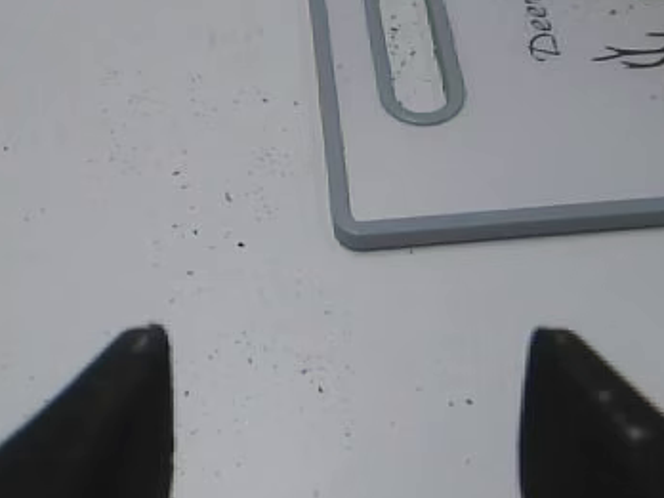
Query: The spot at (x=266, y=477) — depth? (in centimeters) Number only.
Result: 34.7
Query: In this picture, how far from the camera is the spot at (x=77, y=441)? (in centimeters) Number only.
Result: 9.0
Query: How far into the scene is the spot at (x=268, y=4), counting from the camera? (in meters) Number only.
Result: 0.472
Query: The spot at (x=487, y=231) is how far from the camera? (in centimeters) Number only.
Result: 39.6
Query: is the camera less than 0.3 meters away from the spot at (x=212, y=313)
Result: nope
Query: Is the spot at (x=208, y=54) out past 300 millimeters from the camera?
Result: yep
